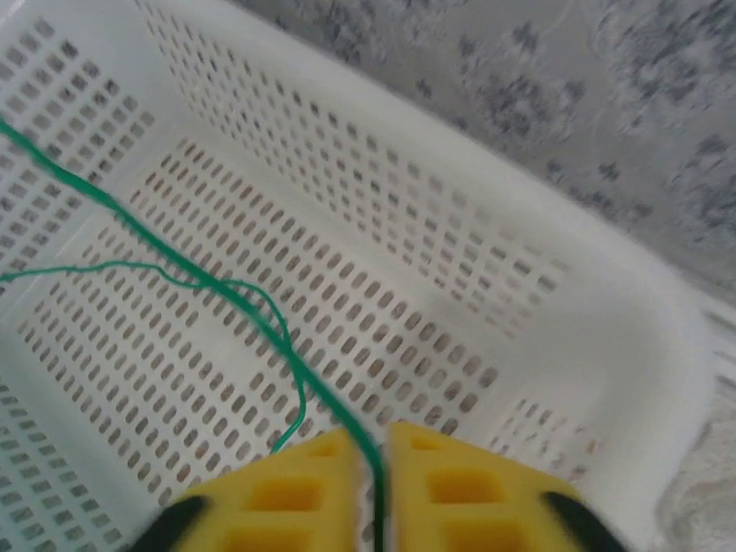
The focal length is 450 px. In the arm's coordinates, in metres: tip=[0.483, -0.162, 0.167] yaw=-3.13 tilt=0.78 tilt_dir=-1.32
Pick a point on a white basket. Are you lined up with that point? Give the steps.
White basket: at (464, 305)
Going straight down, the gripper lands at: (438, 430)
Offset right in the picture ~ 0.018 m
Offset up in the picture ~ 0.060 m
Picture right, in the arm's axes = (cos(yaw), sin(yaw)) = (cos(-3.13), sin(-3.13)) = (-1.000, -0.012)
Picture up, in the arm's axes = (-sin(yaw), cos(yaw)) = (0.012, -1.000)
Move = offset right * picture right + offset up * picture up = 0.018 * (-1.000, -0.012) + 0.060 * (0.012, -1.000) = (-0.017, -0.060) m
Goal = tip + move = (0.483, -0.162) + (-0.017, -0.060) = (0.466, -0.222) m
Distance to move = sqrt((-0.017)**2 + (-0.060)**2) = 0.062 m
Lined up (within 0.02 m)? 0.062 >= 0.02, so no
